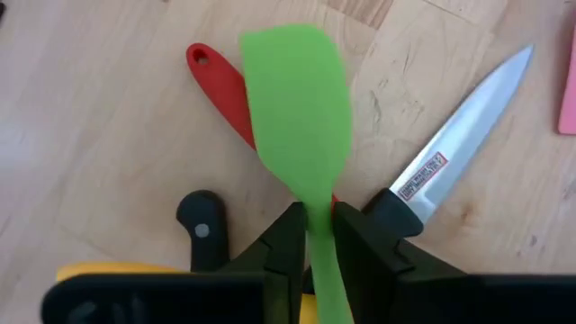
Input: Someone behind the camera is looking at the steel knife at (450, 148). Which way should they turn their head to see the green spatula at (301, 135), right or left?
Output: Left
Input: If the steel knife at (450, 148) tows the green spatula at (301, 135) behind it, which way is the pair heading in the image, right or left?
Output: Right
